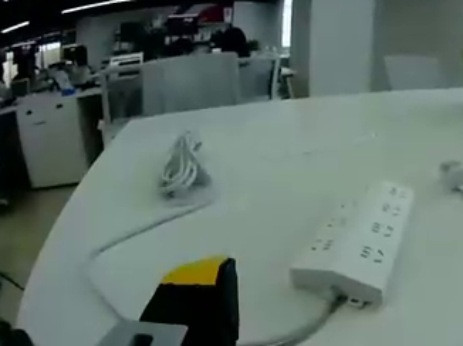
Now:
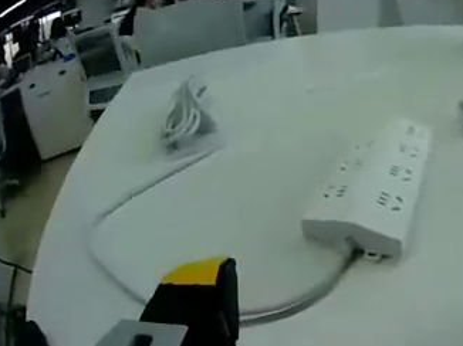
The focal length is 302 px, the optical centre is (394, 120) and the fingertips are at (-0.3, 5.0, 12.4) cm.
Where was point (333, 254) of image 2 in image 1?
[318, 300]
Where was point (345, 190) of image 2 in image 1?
[331, 244]
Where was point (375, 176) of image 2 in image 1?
[359, 232]
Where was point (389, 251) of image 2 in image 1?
[371, 298]
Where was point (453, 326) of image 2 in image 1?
out of view
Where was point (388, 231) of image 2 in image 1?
[370, 281]
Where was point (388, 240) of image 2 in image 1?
[370, 288]
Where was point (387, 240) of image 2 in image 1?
[368, 288]
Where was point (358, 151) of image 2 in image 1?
[344, 209]
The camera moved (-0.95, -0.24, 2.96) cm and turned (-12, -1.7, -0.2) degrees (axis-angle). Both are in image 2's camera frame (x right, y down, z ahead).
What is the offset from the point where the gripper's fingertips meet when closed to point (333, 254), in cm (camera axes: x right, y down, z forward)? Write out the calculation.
In image 1: (318, 300)
Lens distortion: too large to triangulate
Depth ~ 23.4 cm
Right of the camera ~ -5.2 cm
Down from the camera ~ 11.4 cm
Offset = (right, down, depth) - fingertips = (-5.2, 11.4, 23.4) - (-0.3, 5.0, 12.4) = (-4.9, 6.4, 11.0) cm
Between the fingers? no
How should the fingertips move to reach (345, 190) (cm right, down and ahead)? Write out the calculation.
In image 1: (331, 244)
Lens distortion: too large to triangulate
Depth ~ 27.2 cm
Right of the camera ~ -4.5 cm
Down from the camera ~ 6.5 cm
Offset = (right, down, depth) - fingertips = (-4.5, 6.5, 27.2) - (-0.3, 5.0, 12.4) = (-4.2, 1.5, 14.8) cm
Between the fingers? no
